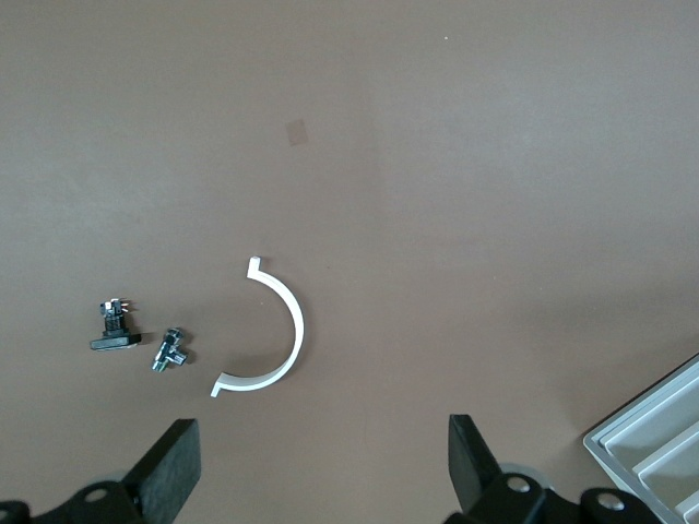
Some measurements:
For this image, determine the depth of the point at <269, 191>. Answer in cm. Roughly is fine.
54 cm
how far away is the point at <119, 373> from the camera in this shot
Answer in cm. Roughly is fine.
57 cm
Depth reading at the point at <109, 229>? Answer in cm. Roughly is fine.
55 cm
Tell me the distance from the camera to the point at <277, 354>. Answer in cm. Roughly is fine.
57 cm
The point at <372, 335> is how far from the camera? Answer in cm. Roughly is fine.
56 cm
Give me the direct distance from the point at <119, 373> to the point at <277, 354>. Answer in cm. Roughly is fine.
22 cm
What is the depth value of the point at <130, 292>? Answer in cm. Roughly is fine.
56 cm
